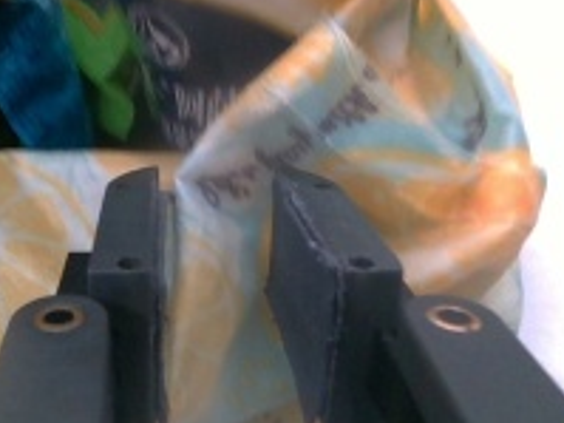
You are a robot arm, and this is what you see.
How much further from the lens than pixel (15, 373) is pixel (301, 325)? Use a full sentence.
Pixel (301, 325) is farther from the camera than pixel (15, 373) by 3cm.

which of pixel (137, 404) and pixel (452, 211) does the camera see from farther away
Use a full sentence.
Of the two, pixel (137, 404) and pixel (452, 211), the farther is pixel (452, 211).

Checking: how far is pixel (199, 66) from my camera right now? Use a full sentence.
Pixel (199, 66) lies at roughly 11cm from the camera.

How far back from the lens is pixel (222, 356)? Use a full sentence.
The range from the camera to pixel (222, 356) is 10cm.

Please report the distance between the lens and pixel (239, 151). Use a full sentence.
The estimated depth of pixel (239, 151) from the camera is 9cm.

